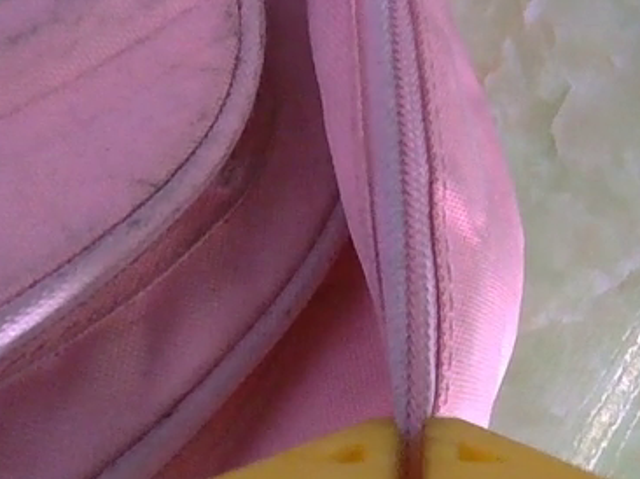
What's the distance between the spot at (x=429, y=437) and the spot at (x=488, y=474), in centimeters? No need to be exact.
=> 1 cm
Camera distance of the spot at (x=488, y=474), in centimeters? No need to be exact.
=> 7 cm
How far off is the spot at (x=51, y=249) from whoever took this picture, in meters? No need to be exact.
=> 0.12 m
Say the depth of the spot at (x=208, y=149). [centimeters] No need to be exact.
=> 13 cm
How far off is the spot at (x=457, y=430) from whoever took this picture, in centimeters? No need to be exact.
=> 8 cm
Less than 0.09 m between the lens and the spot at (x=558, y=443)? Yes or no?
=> No
